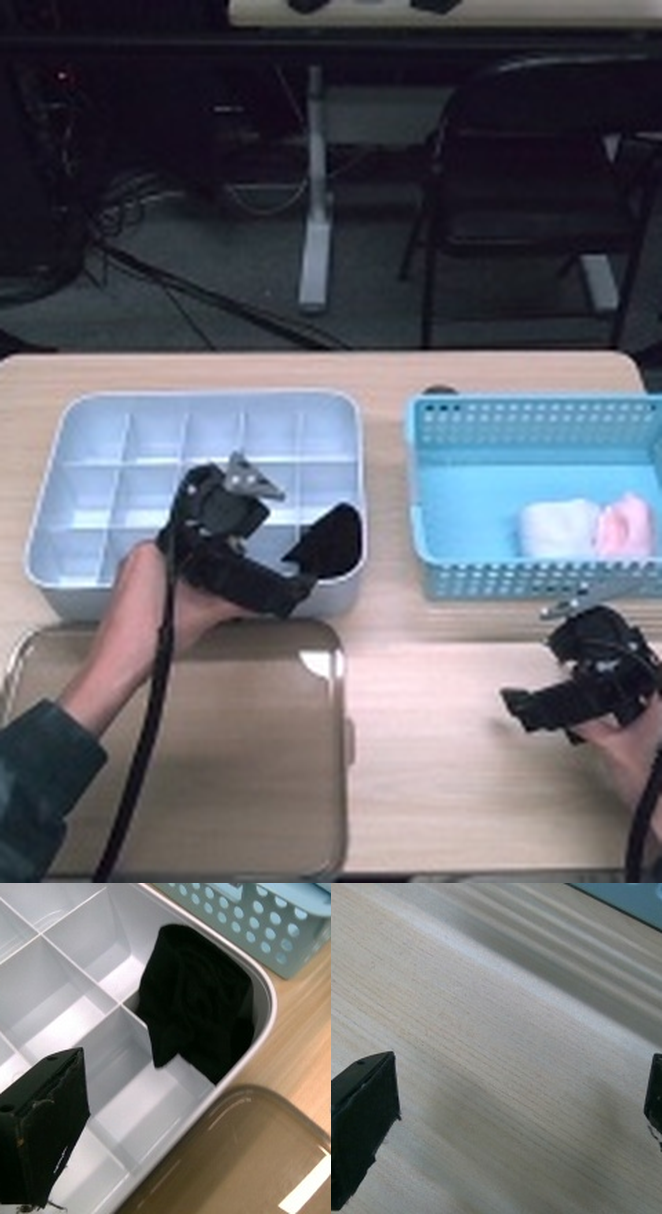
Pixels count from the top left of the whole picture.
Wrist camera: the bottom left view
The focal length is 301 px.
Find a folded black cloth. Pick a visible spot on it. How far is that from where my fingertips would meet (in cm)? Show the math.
Where the fingertips would meet: at (208, 1068), depth ≈ 11.4 cm
Folded black cloth: at (195, 1013), depth ≈ 15.7 cm
Forward = object depth − fingertip depth = 15.7 − 11.4 = 4.3 cm
Right of the fingertips ≈ -0.3 cm
Down from the fingertips ≈ -2.6 cm
Total distance = √(forward² + right² + down²) = √(4.3² + (-0.3)² + (-2.6)²) = 5.0 cm
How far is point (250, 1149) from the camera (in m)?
0.202
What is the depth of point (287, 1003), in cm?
24.2
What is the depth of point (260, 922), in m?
0.219
